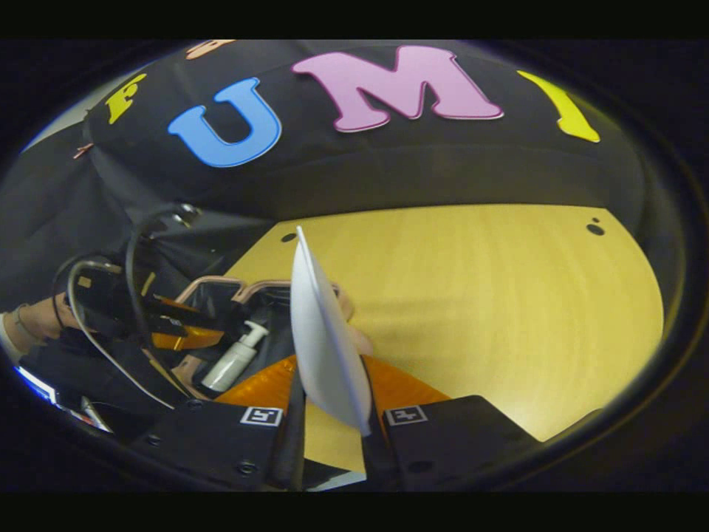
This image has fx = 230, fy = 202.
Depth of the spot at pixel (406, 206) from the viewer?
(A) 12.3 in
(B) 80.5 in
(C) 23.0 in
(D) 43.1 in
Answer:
C
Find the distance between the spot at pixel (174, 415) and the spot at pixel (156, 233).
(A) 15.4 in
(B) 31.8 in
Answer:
B
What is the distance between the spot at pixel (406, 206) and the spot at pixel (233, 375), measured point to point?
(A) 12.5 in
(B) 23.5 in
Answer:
B
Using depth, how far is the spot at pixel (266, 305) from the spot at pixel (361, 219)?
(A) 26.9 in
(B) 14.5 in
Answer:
B
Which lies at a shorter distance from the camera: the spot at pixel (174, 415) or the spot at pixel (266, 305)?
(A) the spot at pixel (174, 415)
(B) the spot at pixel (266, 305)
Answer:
A
